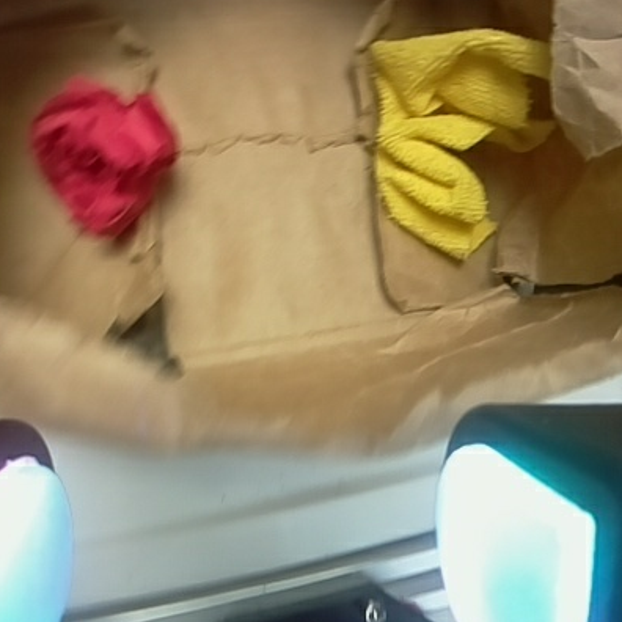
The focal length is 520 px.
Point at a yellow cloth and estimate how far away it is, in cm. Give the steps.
Position in the image: (453, 88)
Opposite edges: (460, 32), (468, 255)
Size in the image = sqrt((468 - 460)^2 + (255 - 32)^2) = 223 px
Physical size: about 9.1 cm
Distance from the camera = focal length * physical size / size in the image = 520 * 9.1 / 223 = 21.2 cm
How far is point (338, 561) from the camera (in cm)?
22.3
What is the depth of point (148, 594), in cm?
21.6
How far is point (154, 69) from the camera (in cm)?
23.9
